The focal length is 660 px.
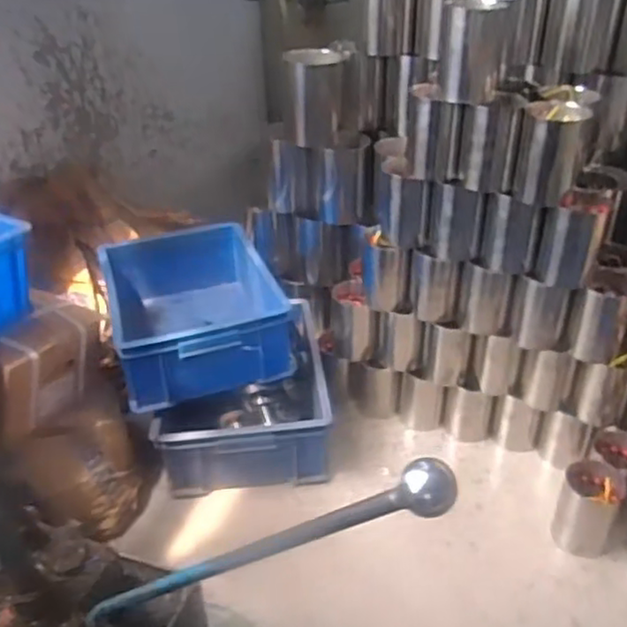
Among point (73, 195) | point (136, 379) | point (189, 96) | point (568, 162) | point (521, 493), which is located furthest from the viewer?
point (189, 96)

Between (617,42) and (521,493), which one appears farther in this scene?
(521,493)

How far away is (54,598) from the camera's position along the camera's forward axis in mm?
605

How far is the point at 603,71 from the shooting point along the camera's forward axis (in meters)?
1.075

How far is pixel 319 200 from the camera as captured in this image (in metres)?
1.289

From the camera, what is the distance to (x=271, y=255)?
1.403 metres

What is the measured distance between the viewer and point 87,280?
1309mm

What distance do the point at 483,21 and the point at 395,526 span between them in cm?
75.2

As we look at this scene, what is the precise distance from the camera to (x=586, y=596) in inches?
38.23

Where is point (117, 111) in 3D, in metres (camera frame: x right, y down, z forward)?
(-0.472, -0.487, 1.588)

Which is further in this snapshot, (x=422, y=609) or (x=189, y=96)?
(x=189, y=96)

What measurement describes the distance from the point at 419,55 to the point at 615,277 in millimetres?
525

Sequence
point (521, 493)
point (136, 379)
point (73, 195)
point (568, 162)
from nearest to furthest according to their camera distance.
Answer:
point (568, 162) < point (136, 379) < point (521, 493) < point (73, 195)

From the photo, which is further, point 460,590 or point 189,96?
point 189,96

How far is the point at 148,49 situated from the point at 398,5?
0.742m

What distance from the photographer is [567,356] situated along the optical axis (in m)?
1.054

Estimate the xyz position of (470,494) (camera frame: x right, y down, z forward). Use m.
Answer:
(0.261, 0.300, 1.103)

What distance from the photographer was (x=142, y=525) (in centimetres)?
107.8

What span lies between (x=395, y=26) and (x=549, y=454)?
812mm

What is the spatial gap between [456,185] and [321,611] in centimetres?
64.6

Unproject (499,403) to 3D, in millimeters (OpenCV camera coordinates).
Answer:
(332, 159, 1176)

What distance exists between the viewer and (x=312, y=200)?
1.301 m

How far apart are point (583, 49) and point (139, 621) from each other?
1.049 metres
